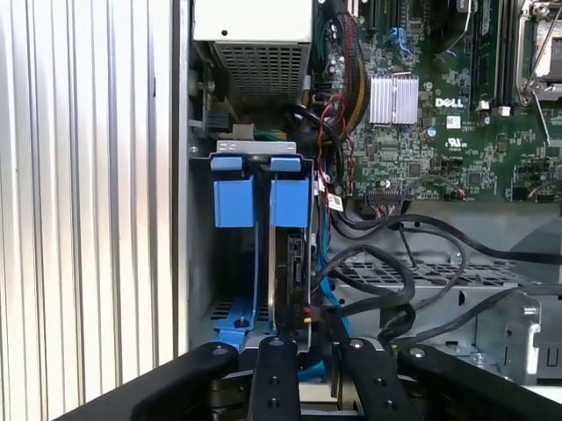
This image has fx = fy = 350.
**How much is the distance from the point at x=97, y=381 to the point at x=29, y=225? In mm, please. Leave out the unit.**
173

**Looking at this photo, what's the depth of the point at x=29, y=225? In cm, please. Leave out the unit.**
34.8

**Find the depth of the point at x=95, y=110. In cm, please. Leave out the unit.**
34.4

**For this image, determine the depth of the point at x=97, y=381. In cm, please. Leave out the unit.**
35.4

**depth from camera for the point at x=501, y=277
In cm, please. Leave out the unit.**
28.6

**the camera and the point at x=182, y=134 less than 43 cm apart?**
yes

